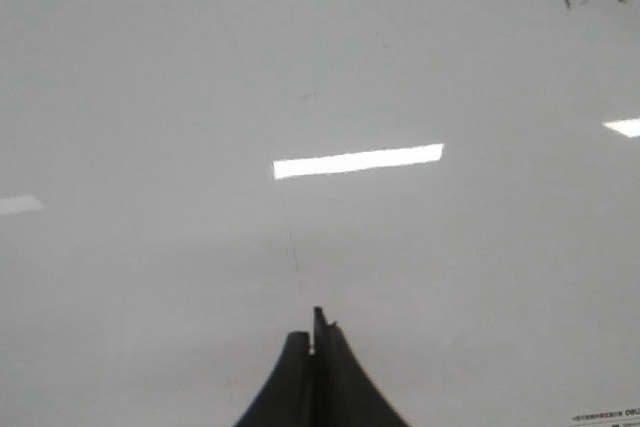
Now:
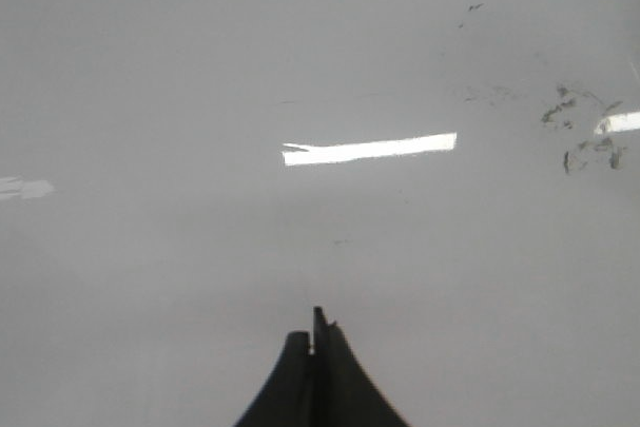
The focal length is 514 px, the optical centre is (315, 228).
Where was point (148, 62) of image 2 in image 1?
out of view
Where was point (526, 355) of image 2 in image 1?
[523, 221]
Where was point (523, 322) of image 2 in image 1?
[519, 181]
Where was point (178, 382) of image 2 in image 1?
[120, 261]
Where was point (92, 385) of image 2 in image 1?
[21, 268]
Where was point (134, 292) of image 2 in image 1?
[69, 155]
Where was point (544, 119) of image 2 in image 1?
out of view
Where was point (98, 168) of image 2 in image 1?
[29, 10]
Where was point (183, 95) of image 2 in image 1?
out of view
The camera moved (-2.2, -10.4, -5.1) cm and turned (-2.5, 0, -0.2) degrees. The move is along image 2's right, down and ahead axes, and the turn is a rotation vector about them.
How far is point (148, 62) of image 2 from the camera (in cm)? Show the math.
In image 1: out of view, so can't triangulate
Depth by eye ≈ 35.0 cm
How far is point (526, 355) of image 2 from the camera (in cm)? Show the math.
In image 1: (523, 221)
Lens distortion: small
Without the rotation = (523, 221) rotated by (2.5, 0, 0.2) degrees = (523, 199)
Shift in y = 199 − 355 = -156 px
Pixels from centre = 199 − 228 = -29 px
Depth = (focal length × move down − pixels from centre × move ahead) / shift = (514 × (-10.4) − (-29) × (-5.1)) / (-156) = (-5345.6 − 147.9) / (-156) = -5493.5 / (-156) = 35.2 cm
